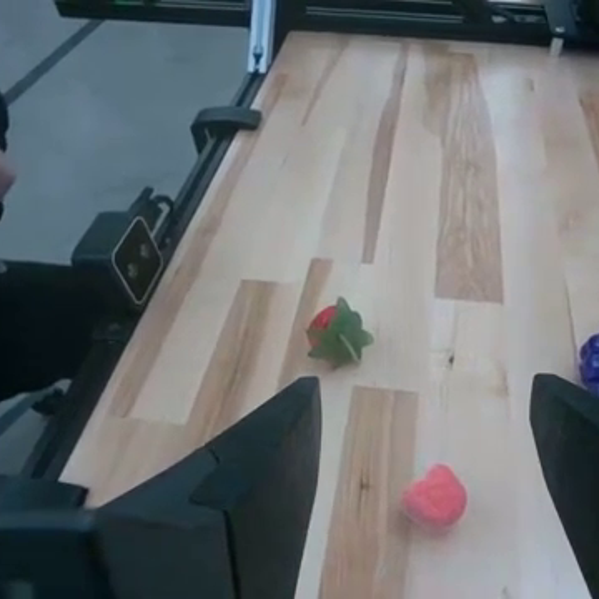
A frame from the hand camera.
Input: Should the TCP slide left or right to align with the strawberry at pixel (338,338)? Use a full sentence.
Output: Compared with the jaws, the strawberry at pixel (338,338) is off to the left.
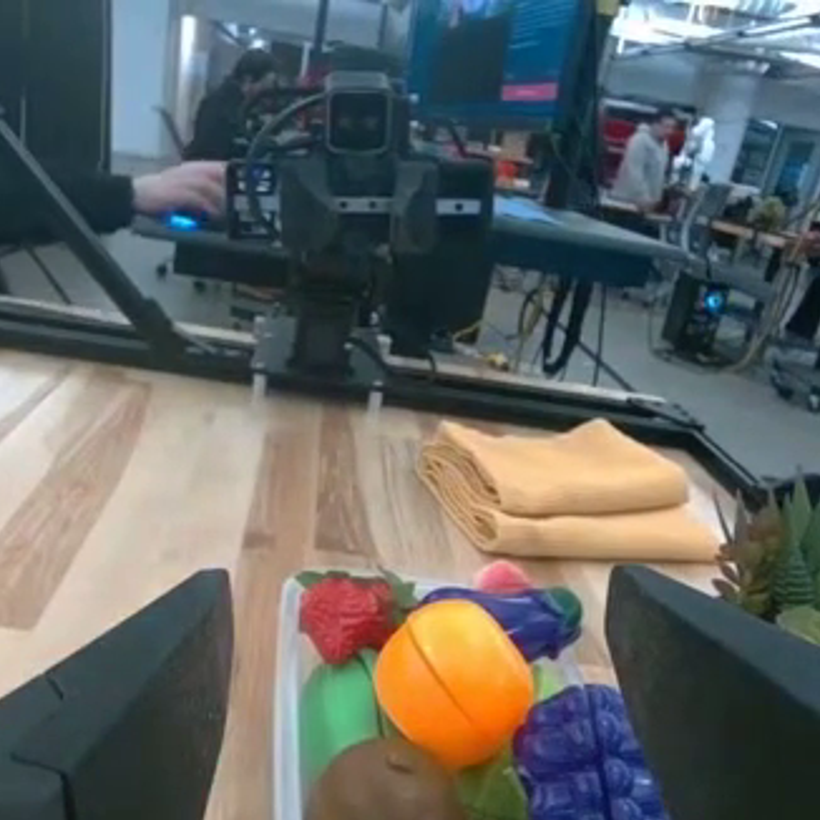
Input: Should the TCP slide left or right to align with the red strawberry at pixel (345,617)? Use a full sentence.
Output: Compared with the jaws, the red strawberry at pixel (345,617) is off to the left.
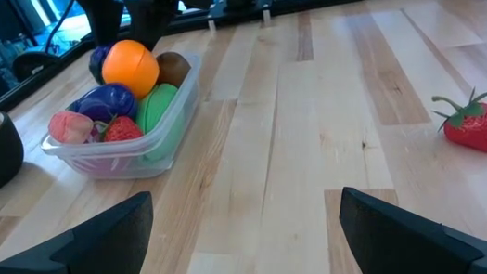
Input: Should the TCP slide left or right to align with the red toy strawberry at pixel (471,125)? Use a full sentence.
Output: Compared with the jaws, the red toy strawberry at pixel (471,125) is off to the right.
